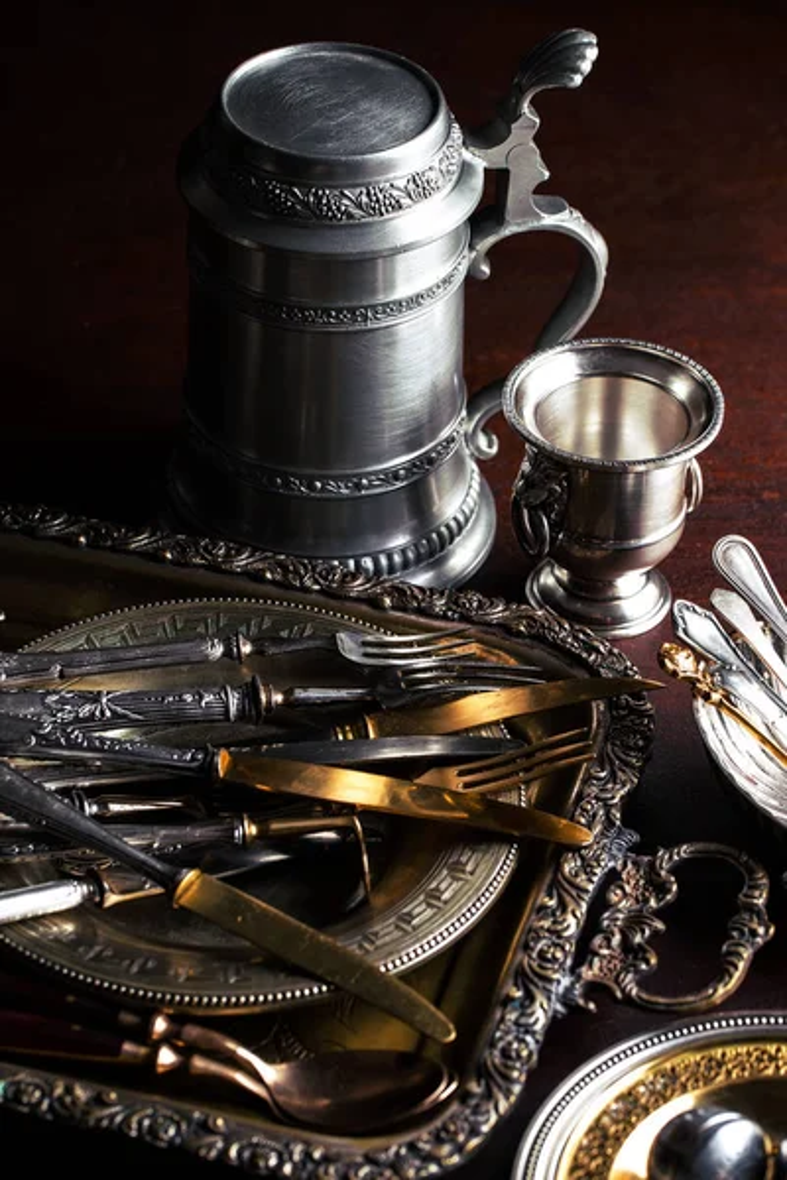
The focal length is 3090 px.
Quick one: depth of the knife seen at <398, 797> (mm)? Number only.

924

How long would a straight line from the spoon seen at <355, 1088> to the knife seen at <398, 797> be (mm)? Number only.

100

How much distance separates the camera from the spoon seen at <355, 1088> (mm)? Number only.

861

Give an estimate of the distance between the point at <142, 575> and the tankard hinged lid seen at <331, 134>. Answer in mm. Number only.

159

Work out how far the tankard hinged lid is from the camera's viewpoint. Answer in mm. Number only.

998

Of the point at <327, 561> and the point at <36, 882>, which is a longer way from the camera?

point at <327, 561>

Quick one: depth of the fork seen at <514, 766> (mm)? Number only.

949

